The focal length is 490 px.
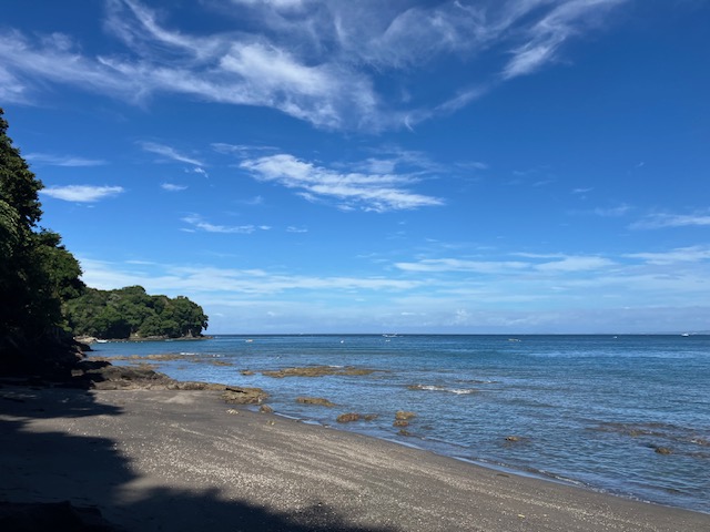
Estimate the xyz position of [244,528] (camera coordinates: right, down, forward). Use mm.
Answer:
(-1917, 4556, 8445)

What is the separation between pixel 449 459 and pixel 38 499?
491 inches

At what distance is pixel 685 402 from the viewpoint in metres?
32.6

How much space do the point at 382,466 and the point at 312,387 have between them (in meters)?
27.6

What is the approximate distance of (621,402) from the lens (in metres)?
32.5

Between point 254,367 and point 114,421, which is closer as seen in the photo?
point 114,421

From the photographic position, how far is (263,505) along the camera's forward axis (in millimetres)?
9719

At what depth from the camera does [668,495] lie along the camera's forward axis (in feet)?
45.1

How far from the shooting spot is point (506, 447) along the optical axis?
63.3ft

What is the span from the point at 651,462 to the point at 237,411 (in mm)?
18333

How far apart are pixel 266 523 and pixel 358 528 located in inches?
66.1

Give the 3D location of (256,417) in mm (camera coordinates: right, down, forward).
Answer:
(-4807, 7415, 23812)

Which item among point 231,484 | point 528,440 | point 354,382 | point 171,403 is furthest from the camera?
point 354,382

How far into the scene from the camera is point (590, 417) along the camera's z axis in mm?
26625

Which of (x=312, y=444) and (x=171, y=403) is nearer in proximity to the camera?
(x=312, y=444)

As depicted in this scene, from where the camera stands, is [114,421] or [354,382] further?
[354,382]

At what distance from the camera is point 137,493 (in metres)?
9.84

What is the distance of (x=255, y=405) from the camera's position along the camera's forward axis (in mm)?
29906

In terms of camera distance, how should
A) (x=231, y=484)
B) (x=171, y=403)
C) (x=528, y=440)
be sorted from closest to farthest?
(x=231, y=484) → (x=528, y=440) → (x=171, y=403)

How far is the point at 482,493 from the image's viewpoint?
12.2 metres

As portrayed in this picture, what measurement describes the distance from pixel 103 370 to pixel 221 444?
25364 millimetres

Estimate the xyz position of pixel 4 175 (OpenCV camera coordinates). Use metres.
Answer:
(-18.78, -4.85, 26.09)

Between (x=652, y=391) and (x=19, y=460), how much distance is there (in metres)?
42.3
